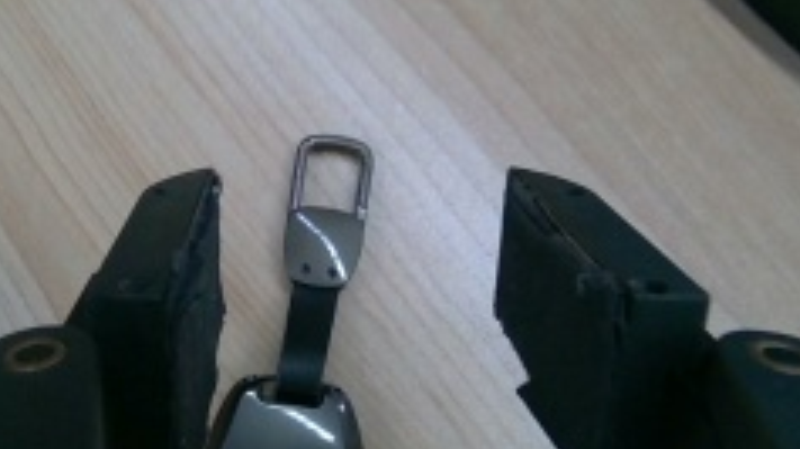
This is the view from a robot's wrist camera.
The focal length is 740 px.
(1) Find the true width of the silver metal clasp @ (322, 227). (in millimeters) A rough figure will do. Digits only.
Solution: 20
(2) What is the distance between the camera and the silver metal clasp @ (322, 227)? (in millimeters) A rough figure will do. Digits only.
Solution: 193
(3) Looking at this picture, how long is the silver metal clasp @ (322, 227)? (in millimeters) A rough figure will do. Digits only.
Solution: 43
